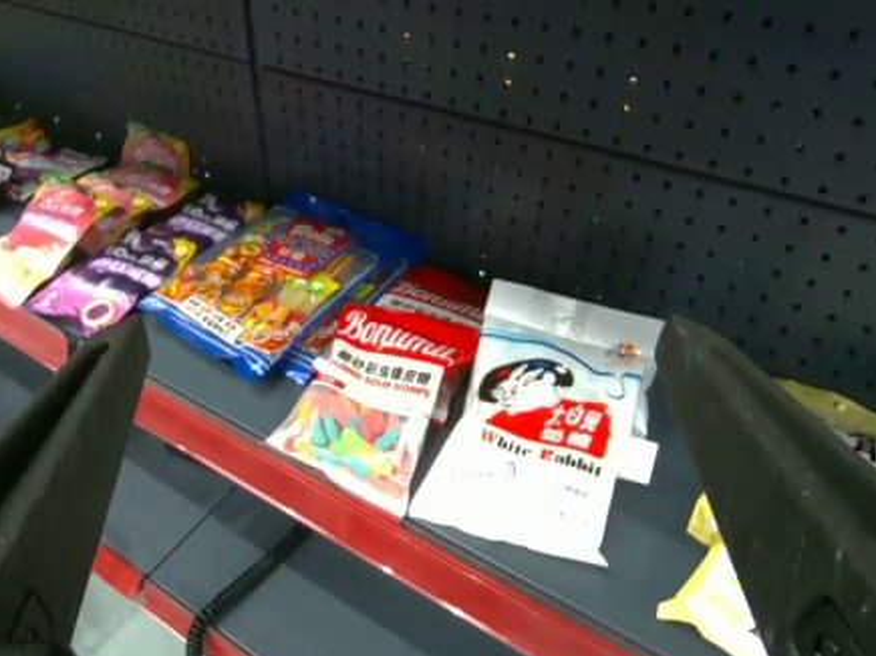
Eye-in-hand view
Would the white candy bag make it through a 2.3 inches-wide passage? Reply YES or NO.

NO

Say the depth of the white candy bag. Use inches. No need to be exact.

19 inches

